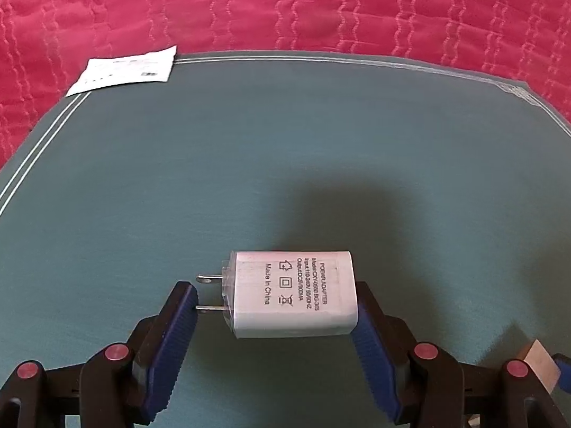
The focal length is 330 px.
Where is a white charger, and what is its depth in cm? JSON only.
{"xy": [291, 294], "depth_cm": 11.0}
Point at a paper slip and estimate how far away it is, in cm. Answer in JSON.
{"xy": [123, 71], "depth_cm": 39.3}
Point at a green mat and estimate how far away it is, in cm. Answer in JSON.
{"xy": [219, 169], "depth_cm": 25.0}
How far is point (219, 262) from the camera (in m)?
0.188
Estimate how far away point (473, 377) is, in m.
0.068
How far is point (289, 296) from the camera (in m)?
0.109
